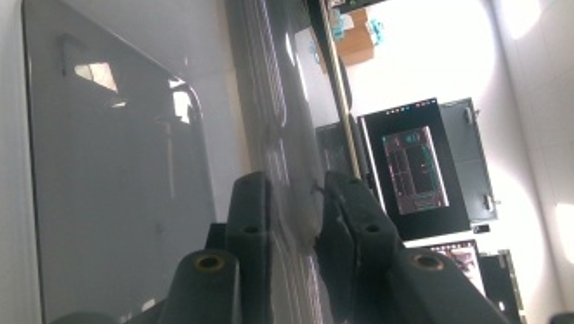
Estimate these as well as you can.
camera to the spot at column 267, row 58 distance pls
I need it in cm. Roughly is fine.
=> 10
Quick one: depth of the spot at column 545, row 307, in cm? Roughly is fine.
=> 389
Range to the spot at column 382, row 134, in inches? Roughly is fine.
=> 70
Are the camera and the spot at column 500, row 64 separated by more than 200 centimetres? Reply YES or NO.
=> YES
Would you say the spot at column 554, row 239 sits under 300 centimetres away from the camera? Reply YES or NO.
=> NO
